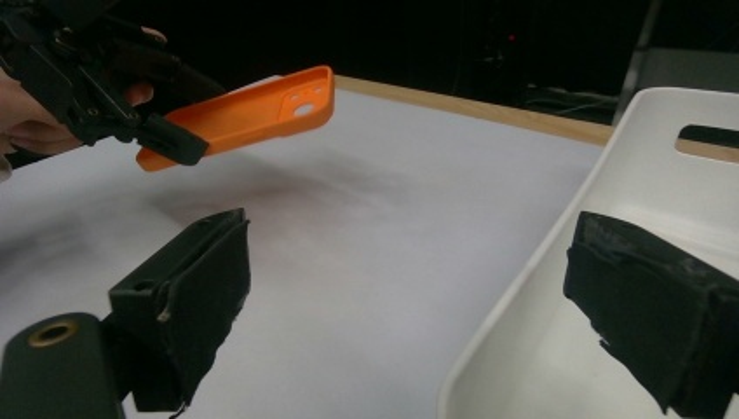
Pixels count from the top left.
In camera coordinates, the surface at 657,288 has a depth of 3 inches.
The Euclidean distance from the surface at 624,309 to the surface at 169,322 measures 3 inches.
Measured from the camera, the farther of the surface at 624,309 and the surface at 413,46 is the surface at 413,46.
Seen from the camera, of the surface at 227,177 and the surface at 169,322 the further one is the surface at 227,177.
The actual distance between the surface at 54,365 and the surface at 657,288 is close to 4 inches.
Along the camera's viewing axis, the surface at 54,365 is 2 inches out.
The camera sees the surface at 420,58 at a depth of 61 inches.
